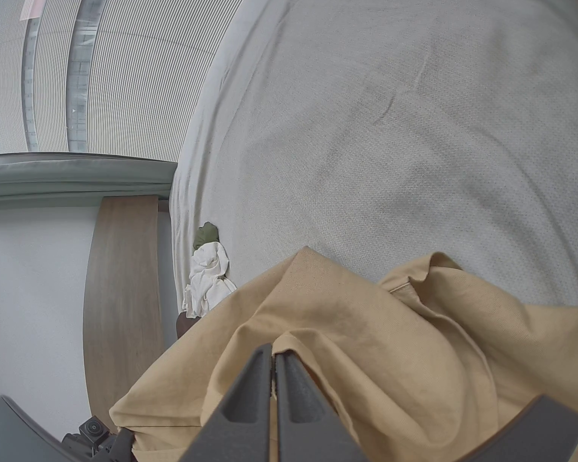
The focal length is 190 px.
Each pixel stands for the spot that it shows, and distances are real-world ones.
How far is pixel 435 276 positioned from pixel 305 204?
142 mm

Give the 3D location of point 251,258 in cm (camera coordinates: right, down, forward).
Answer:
(-5.9, 4.2, 30.2)

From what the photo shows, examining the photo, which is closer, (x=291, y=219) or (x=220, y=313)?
(x=220, y=313)

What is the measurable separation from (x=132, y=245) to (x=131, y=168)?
465mm

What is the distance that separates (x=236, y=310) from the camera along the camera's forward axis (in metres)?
0.147

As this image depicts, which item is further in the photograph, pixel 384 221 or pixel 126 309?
pixel 126 309

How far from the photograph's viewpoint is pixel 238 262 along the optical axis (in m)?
0.338

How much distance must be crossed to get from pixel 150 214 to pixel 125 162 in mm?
357

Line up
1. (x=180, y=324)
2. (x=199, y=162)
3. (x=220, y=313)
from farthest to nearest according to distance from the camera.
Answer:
(x=199, y=162) → (x=180, y=324) → (x=220, y=313)

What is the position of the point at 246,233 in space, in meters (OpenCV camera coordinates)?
(-0.069, 0.003, 0.314)

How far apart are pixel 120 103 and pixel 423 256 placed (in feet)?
4.428

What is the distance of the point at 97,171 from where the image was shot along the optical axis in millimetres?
788

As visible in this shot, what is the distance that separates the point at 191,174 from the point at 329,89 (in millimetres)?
640

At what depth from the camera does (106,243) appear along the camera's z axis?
0.807 m

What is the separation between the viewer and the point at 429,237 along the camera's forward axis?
0.387 feet

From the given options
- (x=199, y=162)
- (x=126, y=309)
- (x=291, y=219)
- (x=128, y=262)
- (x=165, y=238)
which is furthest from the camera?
(x=165, y=238)

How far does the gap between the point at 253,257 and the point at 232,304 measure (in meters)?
0.146

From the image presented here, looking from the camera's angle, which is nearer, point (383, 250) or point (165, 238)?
point (383, 250)

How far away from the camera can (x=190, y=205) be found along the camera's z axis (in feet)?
2.127

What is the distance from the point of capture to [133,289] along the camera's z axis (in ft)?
2.479

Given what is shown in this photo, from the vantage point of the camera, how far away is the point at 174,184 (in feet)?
3.462

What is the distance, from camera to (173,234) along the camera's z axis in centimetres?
95.1

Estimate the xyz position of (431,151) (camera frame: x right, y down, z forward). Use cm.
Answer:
(9.9, -5.5, 11.5)
